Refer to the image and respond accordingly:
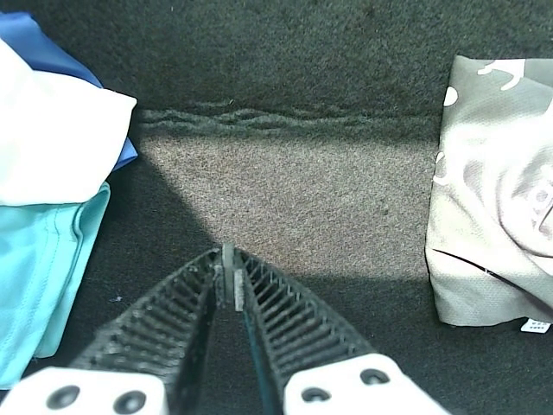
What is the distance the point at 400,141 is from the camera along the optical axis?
0.225m

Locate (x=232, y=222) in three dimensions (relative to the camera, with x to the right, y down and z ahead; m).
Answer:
(-0.022, 0.013, 0.237)

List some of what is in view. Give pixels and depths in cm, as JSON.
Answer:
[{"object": "blue shirt", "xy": [47, 47], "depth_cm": 19.1}, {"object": "white shirt", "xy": [52, 139], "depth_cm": 19.8}, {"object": "teal shirt", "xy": [43, 269], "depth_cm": 22.5}]

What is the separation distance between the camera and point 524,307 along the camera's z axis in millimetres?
246

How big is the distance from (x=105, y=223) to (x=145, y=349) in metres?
0.166

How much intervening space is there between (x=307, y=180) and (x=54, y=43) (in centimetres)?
15.8

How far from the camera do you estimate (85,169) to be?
0.660ft

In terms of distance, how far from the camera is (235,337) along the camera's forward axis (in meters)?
0.254

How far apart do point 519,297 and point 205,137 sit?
0.708ft

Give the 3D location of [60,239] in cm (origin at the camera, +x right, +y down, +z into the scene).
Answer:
(-11.6, 2.1, 22.1)

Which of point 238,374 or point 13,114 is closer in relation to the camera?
point 13,114

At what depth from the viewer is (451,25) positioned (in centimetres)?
21.1

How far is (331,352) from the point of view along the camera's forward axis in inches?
3.48

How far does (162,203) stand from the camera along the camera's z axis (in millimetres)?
235

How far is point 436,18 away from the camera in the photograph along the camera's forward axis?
0.689ft

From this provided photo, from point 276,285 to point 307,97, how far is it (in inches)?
5.35
